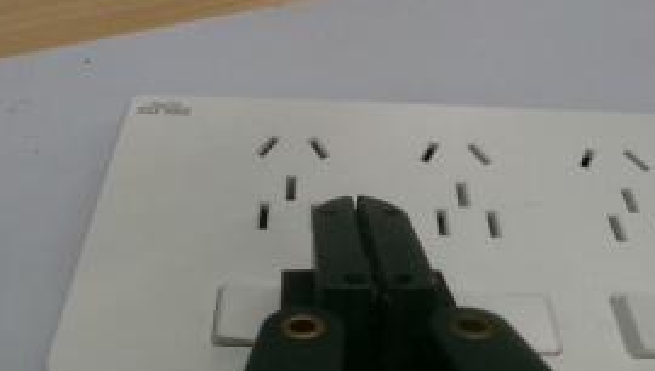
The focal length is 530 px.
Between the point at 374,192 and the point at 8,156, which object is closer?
the point at 374,192

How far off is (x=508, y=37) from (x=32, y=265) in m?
0.196

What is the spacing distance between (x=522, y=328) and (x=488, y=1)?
0.172m

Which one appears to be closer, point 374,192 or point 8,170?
point 374,192

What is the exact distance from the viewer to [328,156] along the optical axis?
0.471ft

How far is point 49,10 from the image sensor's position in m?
0.255

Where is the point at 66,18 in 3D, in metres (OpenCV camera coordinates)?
(-0.127, -0.081, 0.253)

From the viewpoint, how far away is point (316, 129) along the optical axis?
14.9 cm

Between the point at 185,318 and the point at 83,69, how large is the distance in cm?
12.8

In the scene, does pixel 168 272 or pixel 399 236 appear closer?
pixel 399 236

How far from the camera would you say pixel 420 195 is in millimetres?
137

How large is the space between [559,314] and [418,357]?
0.056 m

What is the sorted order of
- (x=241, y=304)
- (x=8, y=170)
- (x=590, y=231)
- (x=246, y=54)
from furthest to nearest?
(x=246, y=54), (x=8, y=170), (x=590, y=231), (x=241, y=304)

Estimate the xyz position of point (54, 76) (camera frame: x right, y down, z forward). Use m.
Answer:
(-0.102, -0.041, 0.193)

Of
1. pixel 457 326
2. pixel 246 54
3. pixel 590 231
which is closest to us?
pixel 457 326

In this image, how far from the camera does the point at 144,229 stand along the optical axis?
12.5cm

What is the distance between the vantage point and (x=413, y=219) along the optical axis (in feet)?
0.432

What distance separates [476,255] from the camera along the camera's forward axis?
4.96 inches

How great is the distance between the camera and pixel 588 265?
126 mm

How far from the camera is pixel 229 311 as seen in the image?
111 millimetres

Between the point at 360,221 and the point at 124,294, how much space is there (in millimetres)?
56

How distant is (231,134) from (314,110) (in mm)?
25

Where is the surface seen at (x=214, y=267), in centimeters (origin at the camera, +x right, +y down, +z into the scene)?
(-2.6, 1.9, 11.9)
